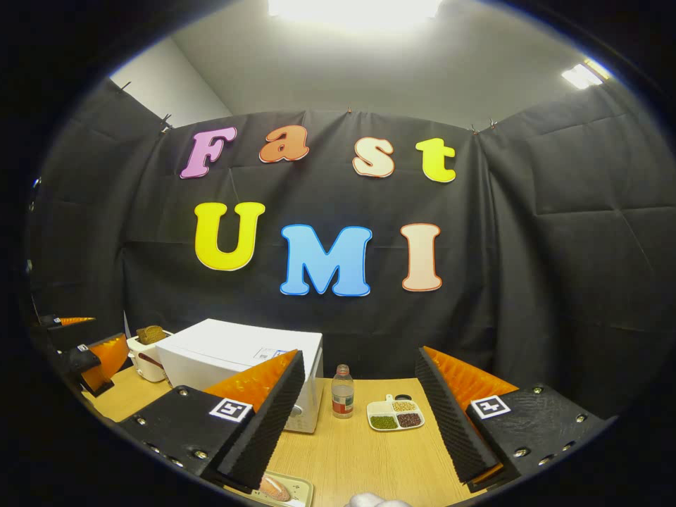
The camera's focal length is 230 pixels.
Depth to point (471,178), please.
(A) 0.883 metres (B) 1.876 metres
A
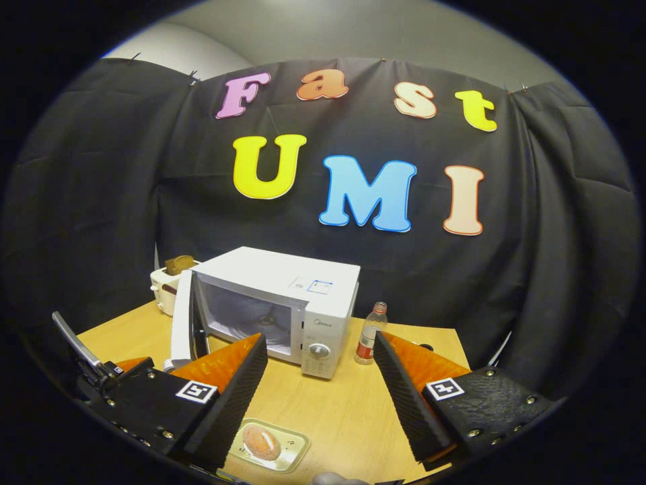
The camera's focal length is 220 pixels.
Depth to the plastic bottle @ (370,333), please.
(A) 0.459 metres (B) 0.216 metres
A
